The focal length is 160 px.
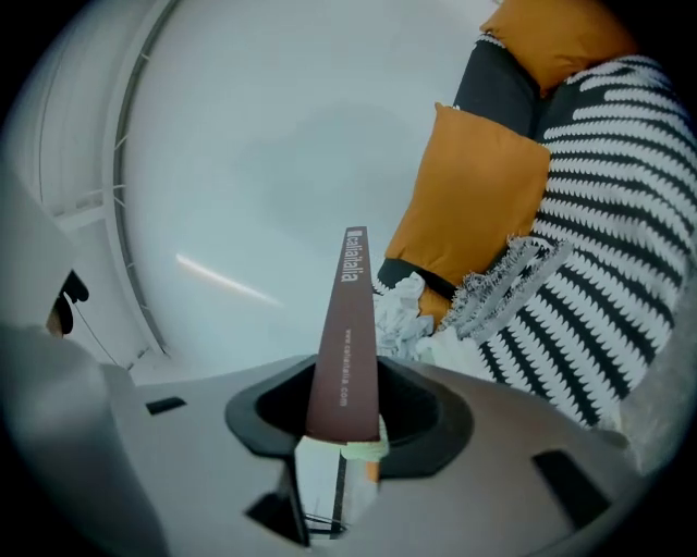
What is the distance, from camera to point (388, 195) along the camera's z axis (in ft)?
1.70

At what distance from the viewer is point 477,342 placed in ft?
1.06

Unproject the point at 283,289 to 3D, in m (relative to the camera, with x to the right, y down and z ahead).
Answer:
(-0.325, 0.076, 0.758)

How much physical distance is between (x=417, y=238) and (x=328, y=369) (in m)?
0.43

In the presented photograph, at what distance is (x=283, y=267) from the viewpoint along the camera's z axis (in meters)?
0.70

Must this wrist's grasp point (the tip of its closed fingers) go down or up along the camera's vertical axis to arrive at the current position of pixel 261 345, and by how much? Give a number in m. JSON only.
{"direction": "down", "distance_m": 0.434}

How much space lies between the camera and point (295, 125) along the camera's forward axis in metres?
0.43

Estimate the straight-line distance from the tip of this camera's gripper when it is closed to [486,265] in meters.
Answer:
0.44

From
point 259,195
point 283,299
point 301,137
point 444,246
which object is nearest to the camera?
point 444,246

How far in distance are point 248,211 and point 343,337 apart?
2.371ft

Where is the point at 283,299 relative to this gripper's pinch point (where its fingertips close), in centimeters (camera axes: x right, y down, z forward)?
(-33.2, 7.6, 68.0)

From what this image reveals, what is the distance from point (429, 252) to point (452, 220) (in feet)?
0.36

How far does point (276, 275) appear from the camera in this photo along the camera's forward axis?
72.8 centimetres

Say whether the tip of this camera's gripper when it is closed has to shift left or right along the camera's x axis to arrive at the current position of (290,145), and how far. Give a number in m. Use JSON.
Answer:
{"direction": "left", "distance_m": 0.206}

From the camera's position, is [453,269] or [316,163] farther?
[316,163]

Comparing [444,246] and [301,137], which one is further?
[301,137]

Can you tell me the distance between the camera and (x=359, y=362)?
0.08 metres

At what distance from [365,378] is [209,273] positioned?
1.12 meters

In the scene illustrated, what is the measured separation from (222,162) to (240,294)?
67.6 centimetres

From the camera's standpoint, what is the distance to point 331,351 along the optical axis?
0.296ft

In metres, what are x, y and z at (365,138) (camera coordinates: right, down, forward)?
(0.047, -0.439, 0.440)

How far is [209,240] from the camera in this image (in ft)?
2.27

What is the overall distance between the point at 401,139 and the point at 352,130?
0.531ft

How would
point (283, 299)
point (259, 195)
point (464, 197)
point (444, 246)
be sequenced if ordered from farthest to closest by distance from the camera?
point (283, 299) > point (259, 195) > point (444, 246) > point (464, 197)

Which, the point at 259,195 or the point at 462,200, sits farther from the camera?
the point at 259,195

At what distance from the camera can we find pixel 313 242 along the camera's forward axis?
0.63 m

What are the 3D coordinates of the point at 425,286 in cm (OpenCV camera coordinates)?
(23.7, 4.0, 49.5)
